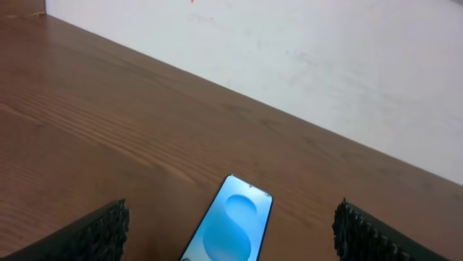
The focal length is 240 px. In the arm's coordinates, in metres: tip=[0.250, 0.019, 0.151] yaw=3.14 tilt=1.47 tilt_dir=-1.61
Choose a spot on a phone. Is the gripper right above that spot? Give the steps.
Phone: at (233, 220)
Spot straight below the gripper: below the picture
Gap right in the picture ~ 0.058 m
Gap up in the picture ~ 0.118 m
Picture right, in the arm's axes = (cos(yaw), sin(yaw)) = (cos(3.14), sin(3.14)) = (-1.000, 0.002)
Picture up, in the arm's axes = (-sin(yaw), cos(yaw)) = (-0.002, -1.000)
Move = gap right * picture right + gap up * picture up = 0.058 * (-1.000, 0.002) + 0.118 * (-0.002, -1.000) = (-0.058, -0.118) m
New position = tip + move = (0.250, 0.019) + (-0.058, -0.118) = (0.192, -0.099) m
Length of the move = sqrt((-0.058)**2 + (-0.118)**2) = 0.131 m
Lined up (within 0.02 m)? 0.131 >= 0.02, so no
